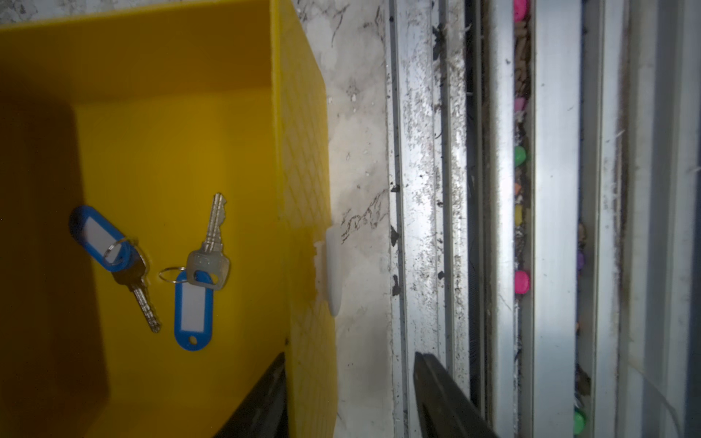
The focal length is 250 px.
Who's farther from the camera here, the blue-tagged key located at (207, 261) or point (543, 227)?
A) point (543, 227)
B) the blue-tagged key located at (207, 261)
B
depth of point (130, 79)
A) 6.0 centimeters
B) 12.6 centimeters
B
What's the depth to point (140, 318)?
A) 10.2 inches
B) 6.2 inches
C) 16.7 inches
B
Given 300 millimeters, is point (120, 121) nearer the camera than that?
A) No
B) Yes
B
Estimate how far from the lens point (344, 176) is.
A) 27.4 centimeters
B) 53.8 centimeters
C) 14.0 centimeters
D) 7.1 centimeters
C
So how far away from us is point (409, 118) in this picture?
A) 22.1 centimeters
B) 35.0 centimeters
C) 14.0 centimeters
C
